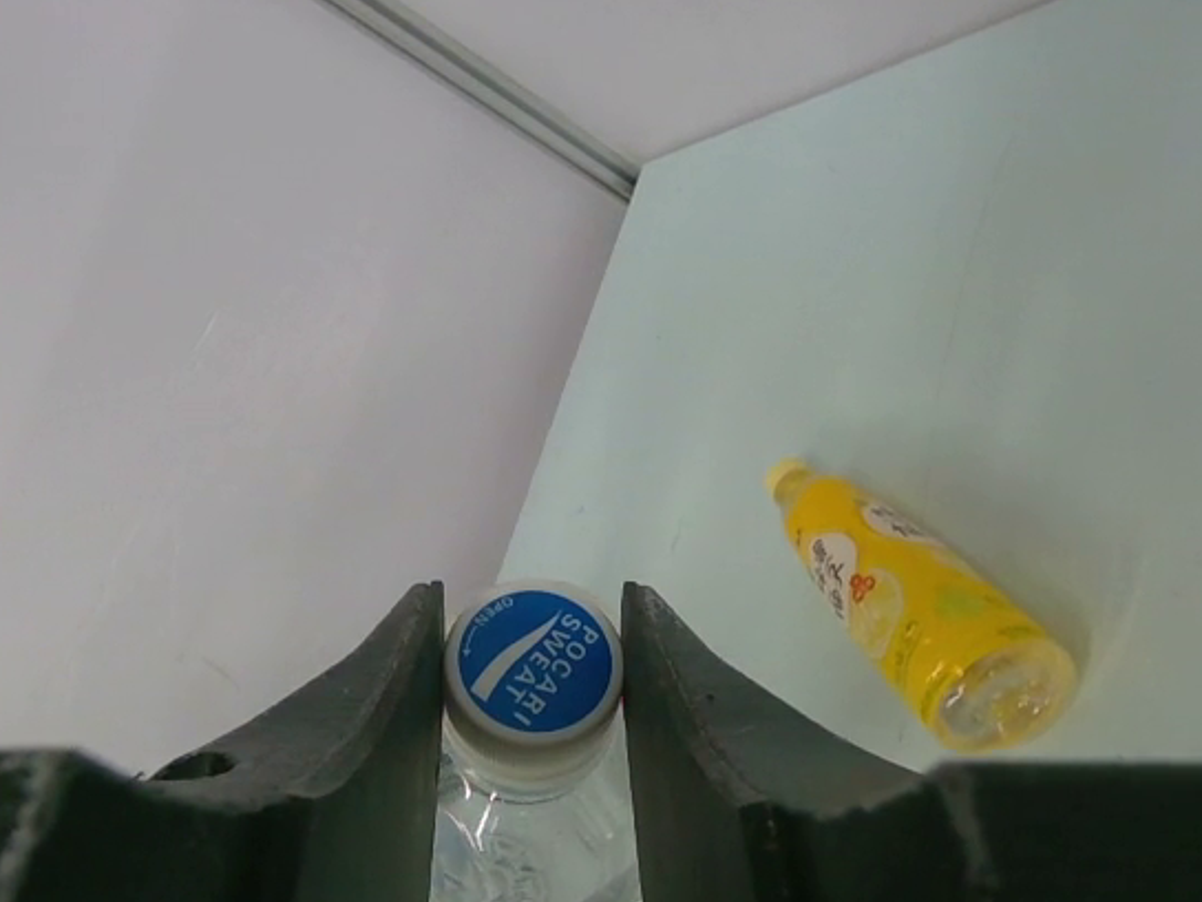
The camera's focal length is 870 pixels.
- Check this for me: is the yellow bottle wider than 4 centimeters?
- Yes.
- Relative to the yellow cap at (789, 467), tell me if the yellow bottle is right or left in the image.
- Right.
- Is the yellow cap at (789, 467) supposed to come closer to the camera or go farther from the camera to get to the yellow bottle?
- Closer.
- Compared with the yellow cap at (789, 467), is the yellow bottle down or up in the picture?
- Down.
